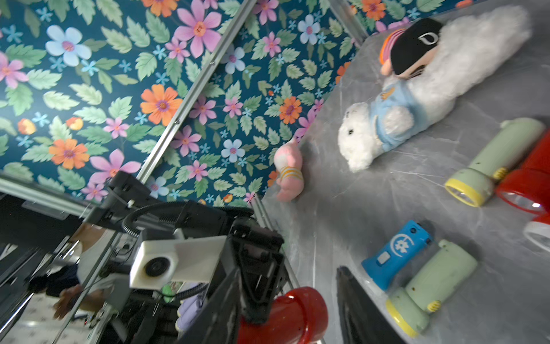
**Question:** Horizontal alignment with the flashlight near 417,300 requires moving which way, left or right?
[A] right
[B] left
**Answer:** [A] right

**Question:** How far to go forward till I'm level with the flashlight near 417,300?
[A] 91 mm
[B] 189 mm
[C] 44 mm
[D] 393 mm
**Answer:** [A] 91 mm

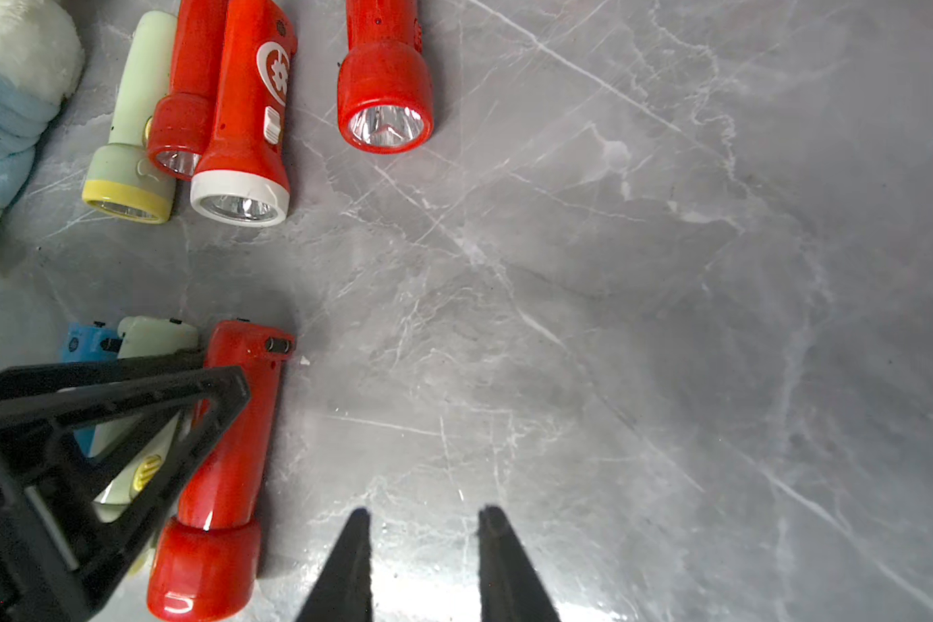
**Question:** Horizontal alignment with the outermost red flashlight near 178,137 requires moving which way, left or right?
[A] right
[B] left
**Answer:** [B] left

**Question:** How far to go forward till I'm level with the outermost red flashlight near 178,137?
[A] 184 mm
[B] 90 mm
**Answer:** [A] 184 mm

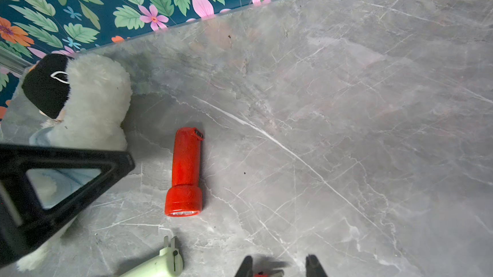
**Question:** Horizontal alignment with the red flashlight near 184,194 requires moving which way, left or right?
[A] left
[B] right
**Answer:** [A] left

**Question:** How far to go forward till I'm level with the red flashlight near 184,194?
[A] 141 mm
[B] 219 mm
**Answer:** [A] 141 mm

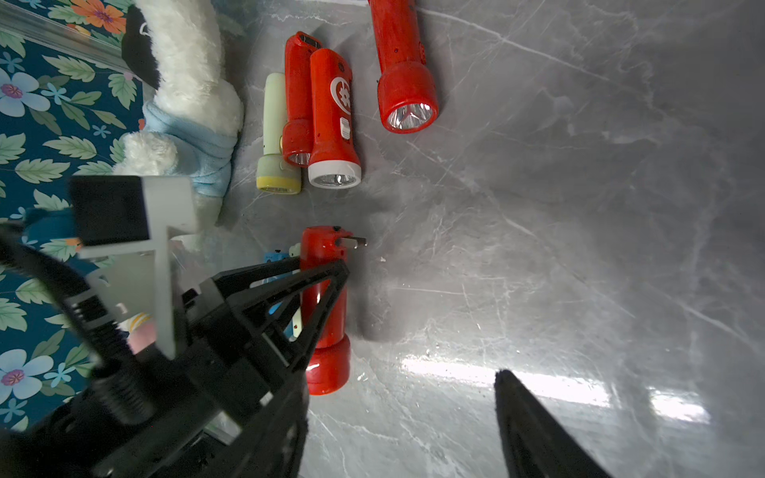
**Question:** Horizontal alignment with the red flashlight near 301,44 requires moving which way, left or right?
[A] left
[B] right
**Answer:** [A] left

**Question:** How far to go forward till I'm level with the red flashlight near 301,44?
[A] 256 mm
[B] 393 mm
[C] 166 mm
[D] 108 mm
**Answer:** [A] 256 mm

